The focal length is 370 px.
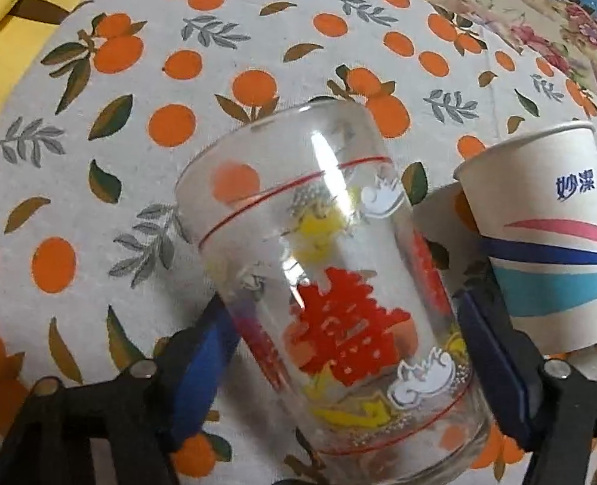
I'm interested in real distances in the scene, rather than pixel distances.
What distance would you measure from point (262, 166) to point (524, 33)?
1014mm

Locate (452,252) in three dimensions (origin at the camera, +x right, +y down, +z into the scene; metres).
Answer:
(0.068, 0.006, 0.154)

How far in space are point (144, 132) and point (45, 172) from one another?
4.8 cm

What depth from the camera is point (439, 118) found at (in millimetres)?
176

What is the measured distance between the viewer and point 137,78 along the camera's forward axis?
0.15 meters

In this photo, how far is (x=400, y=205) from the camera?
8.8 cm

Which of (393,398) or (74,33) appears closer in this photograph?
(393,398)

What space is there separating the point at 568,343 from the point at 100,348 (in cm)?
17.1

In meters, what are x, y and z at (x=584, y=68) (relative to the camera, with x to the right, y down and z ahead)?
(0.816, -0.490, 0.732)

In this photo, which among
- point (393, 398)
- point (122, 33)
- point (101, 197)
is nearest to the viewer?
point (393, 398)

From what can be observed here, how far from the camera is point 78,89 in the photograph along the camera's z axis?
13.8cm

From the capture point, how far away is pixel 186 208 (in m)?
0.09

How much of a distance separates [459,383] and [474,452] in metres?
0.02

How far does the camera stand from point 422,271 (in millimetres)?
86

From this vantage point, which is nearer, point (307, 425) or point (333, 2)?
point (307, 425)

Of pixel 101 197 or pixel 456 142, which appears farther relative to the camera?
pixel 456 142

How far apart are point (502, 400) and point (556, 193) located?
0.08 meters

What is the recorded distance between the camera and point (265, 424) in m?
0.12

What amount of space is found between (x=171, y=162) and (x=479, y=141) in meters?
0.16

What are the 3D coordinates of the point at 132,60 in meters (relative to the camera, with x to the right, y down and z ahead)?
(-0.083, -0.083, 0.148)

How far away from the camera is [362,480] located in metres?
0.08

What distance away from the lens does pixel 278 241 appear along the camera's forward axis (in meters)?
0.08

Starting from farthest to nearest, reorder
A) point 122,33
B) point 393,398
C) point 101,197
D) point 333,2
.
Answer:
point 333,2
point 122,33
point 101,197
point 393,398
